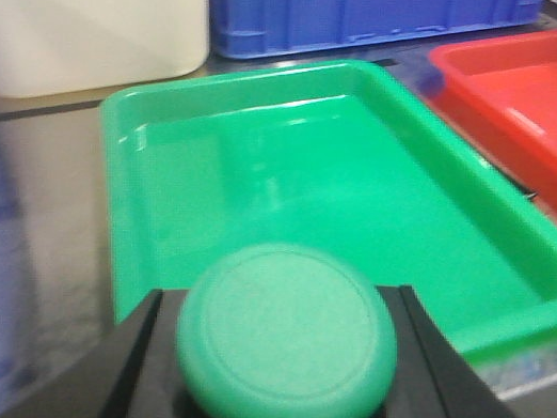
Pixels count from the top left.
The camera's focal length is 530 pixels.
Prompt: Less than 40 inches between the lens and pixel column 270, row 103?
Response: Yes

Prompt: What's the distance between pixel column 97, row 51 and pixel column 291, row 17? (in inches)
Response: About 8 inches

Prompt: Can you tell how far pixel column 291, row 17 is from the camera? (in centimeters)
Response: About 56 centimeters

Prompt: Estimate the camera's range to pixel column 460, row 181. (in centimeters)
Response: About 38 centimeters

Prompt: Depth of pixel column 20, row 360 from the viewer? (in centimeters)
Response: About 29 centimeters

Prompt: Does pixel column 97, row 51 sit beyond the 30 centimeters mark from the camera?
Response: Yes

